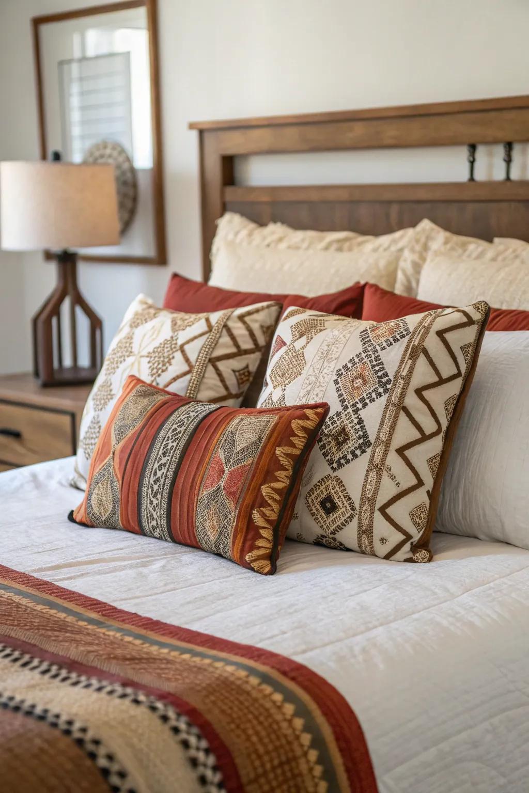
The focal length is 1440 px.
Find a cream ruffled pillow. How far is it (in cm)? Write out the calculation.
Position in the image: (300, 237)
Endpoints: (217, 232), (406, 243)
Size in pixels = sqrt((406 - 217)^2 + (243 - 232)^2) = 189 px
Actual size: about 52.0 cm
Distance from the camera = focal length * actual size / size in pixels = 1440 * 52.0 / 189 = 396.2 cm
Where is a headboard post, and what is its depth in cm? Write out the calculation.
Position in the image: (212, 190)
Endpoints: (207, 279), (215, 135)
Size in pixels = sqrt((215 - 207)^2 + (279 - 135)^2) = 144 px
Actual size: about 43.7 cm
Distance from the camera = focal length * actual size / size in pixels = 1440 * 43.7 / 144 = 437.0 cm
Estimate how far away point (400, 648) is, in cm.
258.5
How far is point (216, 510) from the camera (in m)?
2.925
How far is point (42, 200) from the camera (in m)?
4.290
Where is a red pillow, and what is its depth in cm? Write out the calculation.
Position in the image: (233, 300)
Endpoints: (165, 295), (360, 303)
Size in pixels = sqrt((360 - 165)^2 + (303 - 295)^2) = 195 px
Actual size: about 48.8 cm
Distance from the camera = focal length * actual size / size in pixels = 1440 * 48.8 / 195 = 360.4 cm
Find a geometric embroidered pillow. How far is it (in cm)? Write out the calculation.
Position in the image: (374, 421)
Endpoints: (360, 552), (389, 321)
Size in pixels = sqrt((389 - 360)^2 + (552 - 321)^2) = 233 px
Actual size: about 48.2 cm
Distance from the camera = focal length * actual size / size in pixels = 1440 * 48.2 / 233 = 297.9 cm
